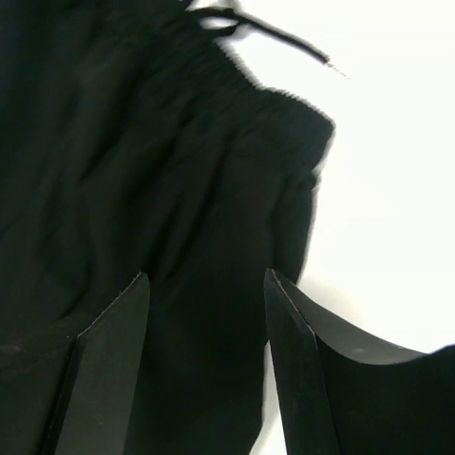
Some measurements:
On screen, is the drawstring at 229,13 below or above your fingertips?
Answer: above
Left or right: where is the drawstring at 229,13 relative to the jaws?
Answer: right
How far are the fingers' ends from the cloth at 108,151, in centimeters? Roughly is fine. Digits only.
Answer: 13
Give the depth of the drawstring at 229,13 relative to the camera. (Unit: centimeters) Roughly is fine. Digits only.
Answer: 22
